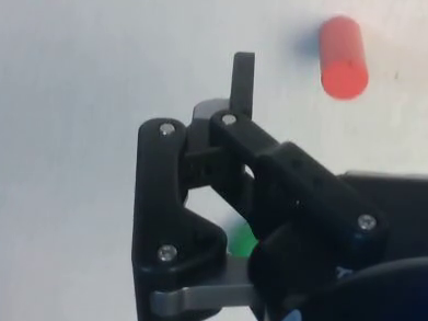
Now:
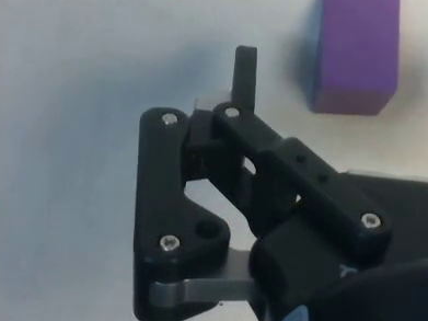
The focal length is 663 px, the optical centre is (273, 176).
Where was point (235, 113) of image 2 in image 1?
moved
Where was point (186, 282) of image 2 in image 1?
moved
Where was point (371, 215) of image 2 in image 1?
moved
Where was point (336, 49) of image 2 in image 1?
out of view
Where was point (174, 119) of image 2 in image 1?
moved
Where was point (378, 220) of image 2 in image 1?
moved
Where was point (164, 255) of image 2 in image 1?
moved
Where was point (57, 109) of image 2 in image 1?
out of view
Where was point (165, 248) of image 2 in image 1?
moved
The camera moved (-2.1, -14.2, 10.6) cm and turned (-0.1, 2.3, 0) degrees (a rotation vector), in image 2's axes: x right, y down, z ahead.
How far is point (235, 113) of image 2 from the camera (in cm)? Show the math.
In image 1: it moved, so can't triangulate
Estimated depth ~ 17.6 cm
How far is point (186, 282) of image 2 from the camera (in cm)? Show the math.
In image 1: it moved, so can't triangulate
Estimated depth ~ 14.4 cm
